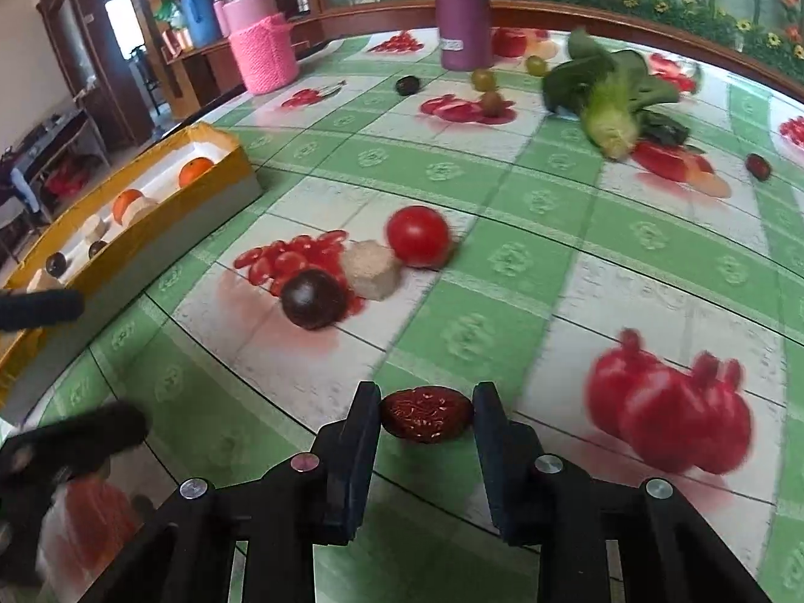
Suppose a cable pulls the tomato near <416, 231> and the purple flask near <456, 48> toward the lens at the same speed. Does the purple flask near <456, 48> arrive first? no
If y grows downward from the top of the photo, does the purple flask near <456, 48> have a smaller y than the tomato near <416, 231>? yes
